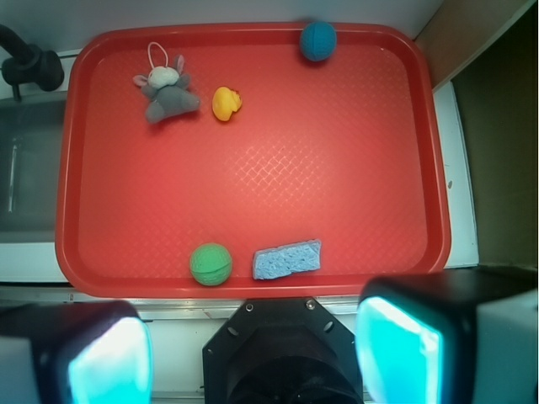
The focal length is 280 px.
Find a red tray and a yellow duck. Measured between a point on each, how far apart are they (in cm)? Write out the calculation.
Red tray: pixel (253, 186), depth ≈ 30.1 cm
Yellow duck: pixel (226, 103), depth ≈ 28.8 cm
Gap across the image ≈ 9.1 cm
Depth gap = 30.1 - 28.8 = 1.3 cm
Straight-line distance = √(gap across the image² + depth gap²) = √(9.1² + 1.3²) = 9.2 cm
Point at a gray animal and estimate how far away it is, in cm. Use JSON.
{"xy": [168, 94], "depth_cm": 27.4}
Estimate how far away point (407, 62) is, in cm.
31.4
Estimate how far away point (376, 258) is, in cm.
29.6
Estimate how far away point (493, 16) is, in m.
0.209
